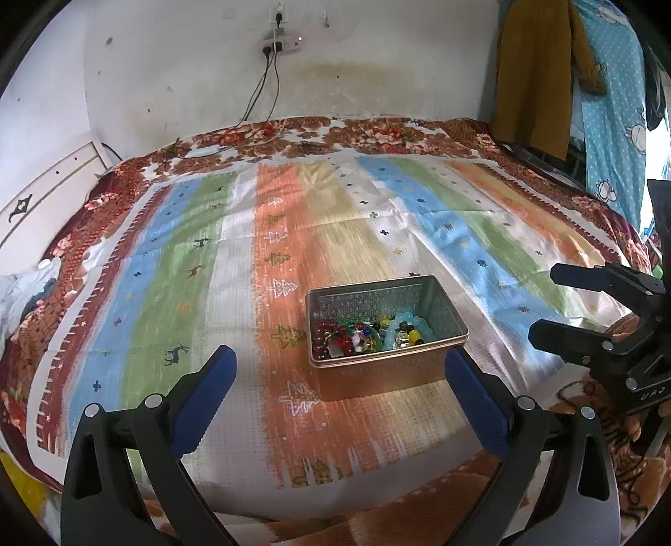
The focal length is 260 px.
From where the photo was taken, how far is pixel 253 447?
0.608 feet

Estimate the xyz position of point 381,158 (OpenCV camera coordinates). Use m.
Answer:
(0.143, -0.407, 0.809)

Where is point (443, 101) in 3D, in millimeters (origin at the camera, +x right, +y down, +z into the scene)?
(549, -931, 1053)

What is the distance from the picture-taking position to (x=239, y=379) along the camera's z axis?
0.784ft

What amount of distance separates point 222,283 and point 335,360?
0.780 ft

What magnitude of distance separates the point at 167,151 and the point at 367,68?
38.03 inches

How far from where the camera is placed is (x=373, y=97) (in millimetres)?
997

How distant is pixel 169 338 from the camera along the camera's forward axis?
26.9cm

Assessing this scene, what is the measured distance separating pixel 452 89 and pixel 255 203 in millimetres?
1246

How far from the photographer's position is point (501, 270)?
1.277 ft

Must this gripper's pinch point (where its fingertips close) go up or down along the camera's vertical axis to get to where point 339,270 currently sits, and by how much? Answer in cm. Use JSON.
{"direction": "up", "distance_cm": 4.5}

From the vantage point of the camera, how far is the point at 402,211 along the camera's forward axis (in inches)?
20.12

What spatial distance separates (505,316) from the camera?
307mm

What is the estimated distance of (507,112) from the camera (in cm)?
87.6

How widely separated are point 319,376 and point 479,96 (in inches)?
63.83

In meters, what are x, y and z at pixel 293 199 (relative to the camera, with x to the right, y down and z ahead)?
(-0.104, -0.175, 0.556)

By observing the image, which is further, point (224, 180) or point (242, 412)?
point (224, 180)

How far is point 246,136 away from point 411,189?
2.453 ft

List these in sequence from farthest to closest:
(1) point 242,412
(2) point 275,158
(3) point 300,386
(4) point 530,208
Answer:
(2) point 275,158 → (4) point 530,208 → (3) point 300,386 → (1) point 242,412

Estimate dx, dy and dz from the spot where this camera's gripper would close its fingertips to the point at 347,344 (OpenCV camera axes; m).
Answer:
(0.008, 0.038, 0.145)

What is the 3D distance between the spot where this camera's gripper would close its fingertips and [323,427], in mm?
128

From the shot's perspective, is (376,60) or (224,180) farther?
(376,60)

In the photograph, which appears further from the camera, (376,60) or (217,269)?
(376,60)

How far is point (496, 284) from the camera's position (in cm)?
36.1

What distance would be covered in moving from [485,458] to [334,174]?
0.690 meters

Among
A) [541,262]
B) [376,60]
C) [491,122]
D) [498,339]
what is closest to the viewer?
[498,339]

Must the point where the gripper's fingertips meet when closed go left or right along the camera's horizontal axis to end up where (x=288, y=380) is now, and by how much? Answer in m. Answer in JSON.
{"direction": "left", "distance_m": 0.052}
